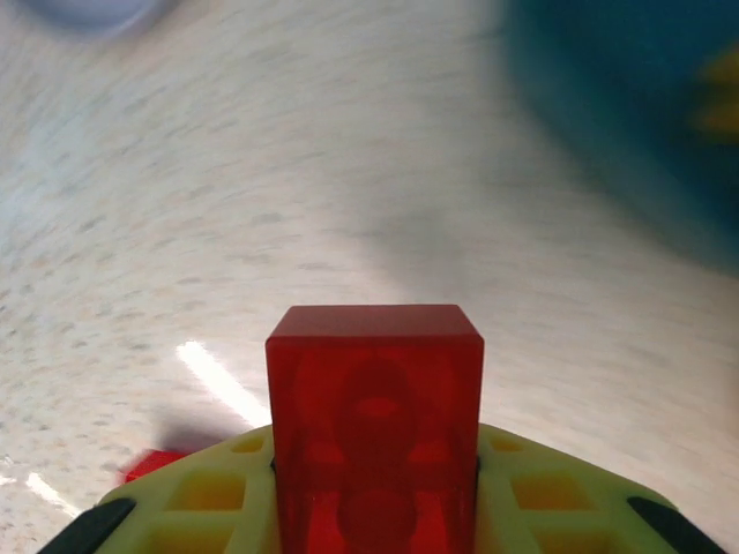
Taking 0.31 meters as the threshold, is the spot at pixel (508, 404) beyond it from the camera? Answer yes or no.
No
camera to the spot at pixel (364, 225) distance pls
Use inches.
6.8 inches
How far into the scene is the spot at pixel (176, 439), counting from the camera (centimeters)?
18.4 centimeters
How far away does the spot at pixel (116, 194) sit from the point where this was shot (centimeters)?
17.6 centimeters
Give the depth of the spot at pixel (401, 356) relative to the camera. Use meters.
0.064 meters
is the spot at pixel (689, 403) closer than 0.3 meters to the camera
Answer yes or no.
Yes
